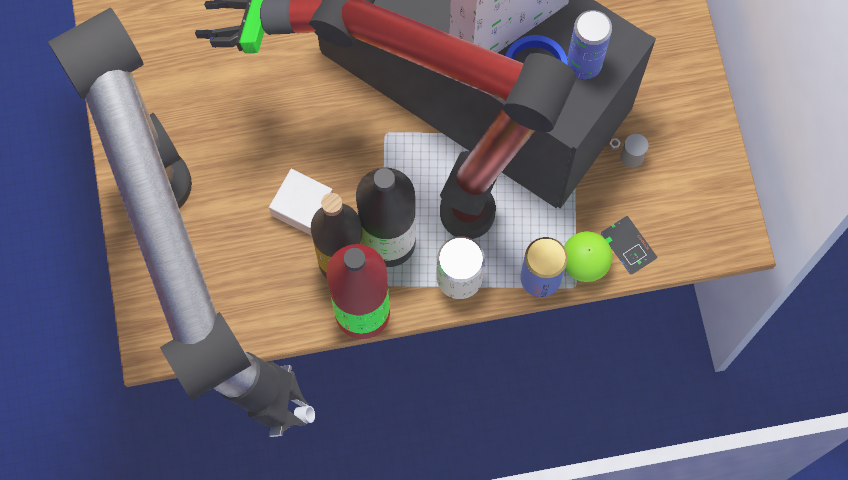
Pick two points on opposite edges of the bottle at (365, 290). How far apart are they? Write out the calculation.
True size ≈ 8.3 cm
Edges: (330, 293), (387, 289)
Size in the image = sqrt((387 - 330)^2 + (293 - 289)^2) = 57 px
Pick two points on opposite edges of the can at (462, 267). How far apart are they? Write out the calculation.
True size ≈ 7.1 cm
Edges: (437, 266), (483, 268)
Size in the image = sqrt((483 - 437)^2 + (268 - 266)^2) = 46 px
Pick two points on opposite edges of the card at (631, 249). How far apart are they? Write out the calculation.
True size ≈ 8.4 cm
Edges: (614, 224), (644, 266)
Size in the image = sqrt((644 - 614)^2 + (266 - 224)^2) = 52 px
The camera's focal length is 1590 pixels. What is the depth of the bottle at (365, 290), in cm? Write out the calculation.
Depth = focal length * true size / size in the image = 1590 * 8.3 / 57 = 231.5 cm
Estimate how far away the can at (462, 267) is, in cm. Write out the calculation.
Depth = focal length * true size / size in the image = 1590 * 7.1 / 46 = 245.4 cm
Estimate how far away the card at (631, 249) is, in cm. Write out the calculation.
Depth = focal length * true size / size in the image = 1590 * 8.4 / 52 = 256.8 cm
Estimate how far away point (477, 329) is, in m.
3.367
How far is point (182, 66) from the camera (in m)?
2.657
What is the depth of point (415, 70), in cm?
244.5
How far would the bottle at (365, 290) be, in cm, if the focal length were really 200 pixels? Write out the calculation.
Depth = focal length * true size / size in the image = 200 * 8.3 / 57 = 29.1 cm
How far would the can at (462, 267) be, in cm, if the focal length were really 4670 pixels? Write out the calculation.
Depth = focal length * true size / size in the image = 4670 * 7.1 / 46 = 720.8 cm
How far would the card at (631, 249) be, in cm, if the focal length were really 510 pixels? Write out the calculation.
Depth = focal length * true size / size in the image = 510 * 8.4 / 52 = 82.4 cm
